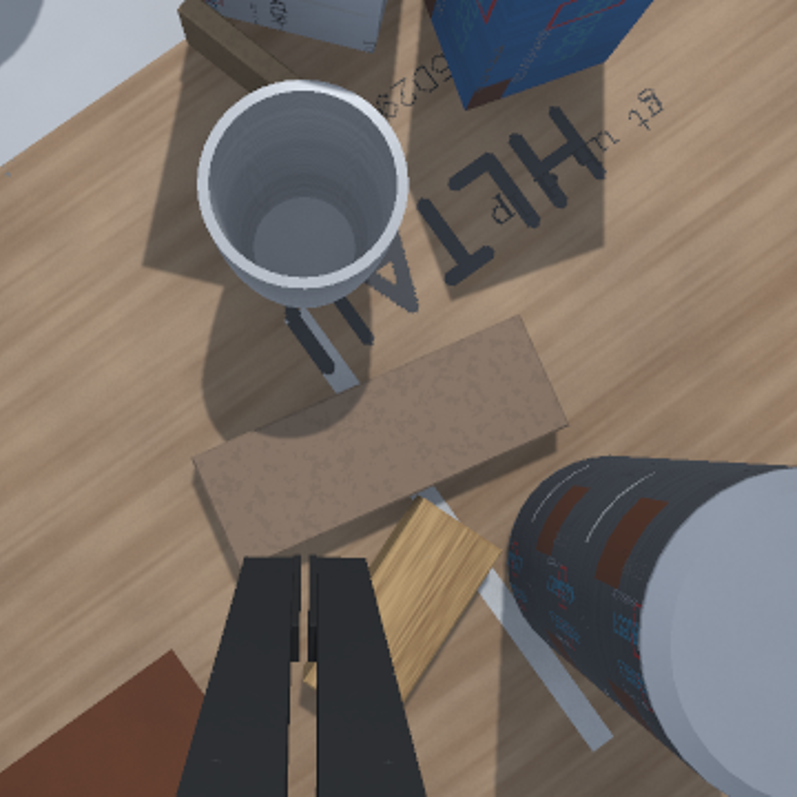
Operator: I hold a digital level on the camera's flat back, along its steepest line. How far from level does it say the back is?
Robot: 6 degrees.
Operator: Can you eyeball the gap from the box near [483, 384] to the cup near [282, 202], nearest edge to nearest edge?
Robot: 1.0 inches.
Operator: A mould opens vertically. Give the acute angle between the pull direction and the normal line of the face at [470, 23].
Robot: 90 degrees.
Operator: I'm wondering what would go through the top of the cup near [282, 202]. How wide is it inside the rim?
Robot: 1.8 inches.
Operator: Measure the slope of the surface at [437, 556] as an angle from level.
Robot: 0 degrees.
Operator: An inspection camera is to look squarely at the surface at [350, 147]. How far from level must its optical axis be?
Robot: 3 degrees.
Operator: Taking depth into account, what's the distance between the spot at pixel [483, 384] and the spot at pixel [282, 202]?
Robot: 3.4 inches.
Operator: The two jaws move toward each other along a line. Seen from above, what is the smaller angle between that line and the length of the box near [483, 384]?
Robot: 24 degrees.
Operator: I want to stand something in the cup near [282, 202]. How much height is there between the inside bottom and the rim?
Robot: 2.8 inches.
